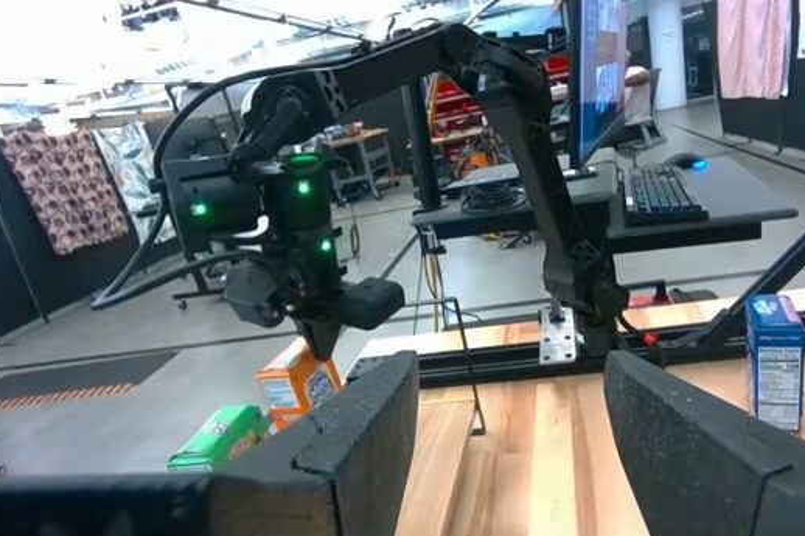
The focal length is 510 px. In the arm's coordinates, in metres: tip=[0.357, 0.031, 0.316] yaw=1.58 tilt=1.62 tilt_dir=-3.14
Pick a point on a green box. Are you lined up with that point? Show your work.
Green box: pixel (233, 432)
Going straight down, the gripper lands: below the picture
Offset right in the picture ≈ -0.241 m
Offset up in the picture ≈ 0.262 m
Picture right, in the arm's axes = (cos(yaw), sin(yaw)) = (cos(1.58), sin(1.58)) = (-0.009, 1.000)
Picture up, in the arm's axes = (-sin(yaw), cos(yaw)) = (-1.000, -0.009)
Move = offset right × picture right + offset up × picture up = -0.241 × (-0.009, 1.000) + 0.262 × (-1.000, -0.009) = (-0.260, -0.243) m
Target = tip + move = (0.357, 0.031) + (-0.260, -0.243) = (0.097, -0.212) m
Distance to move = √((-0.260)² + (-0.243)²) = 0.356 m
Lined up (within 0.02 m)? 0.356 ≥ 0.02, so no
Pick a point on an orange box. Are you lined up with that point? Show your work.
Orange box: pixel (299, 381)
Going straight down, the gripper lands: below the picture
Offset right in the picture ≈ -0.217 m
Offset up in the picture ≈ 0.355 m
Picture right, in the arm's axes = (cos(yaw), sin(yaw)) = (cos(1.58), sin(1.58)) = (-0.009, 1.000)
Picture up, in the arm's axes = (-sin(yaw), cos(yaw)) = (-1.000, -0.009)
Move = offset right × picture right + offset up × picture up = -0.217 × (-0.009, 1.000) + 0.355 × (-1.000, -0.009) = (-0.353, -0.220) m
Target = tip + move = (0.357, 0.031) + (-0.353, -0.220) = (0.004, -0.189) m
Distance to move = √((-0.353)² + (-0.220)²) = 0.416 m
Lined up (within 0.02 m)? 0.416 ≥ 0.02, so no
